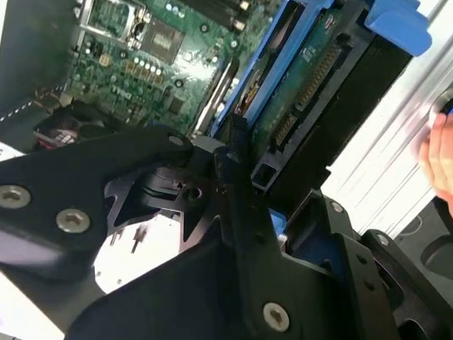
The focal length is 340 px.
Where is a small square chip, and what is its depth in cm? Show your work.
Pixel: (162, 40)
Endpoints: (145, 33), (178, 49)
Apparent size = √((178 - 145)² + (49 - 33)²) = 37 px
True size ≈ 4.2 cm
Depth = focal length × true size / apparent size = 340 × 4.2 / 37 = 38.6 cm
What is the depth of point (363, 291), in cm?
8.1
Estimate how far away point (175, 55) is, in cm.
41.0
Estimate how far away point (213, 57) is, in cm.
40.6
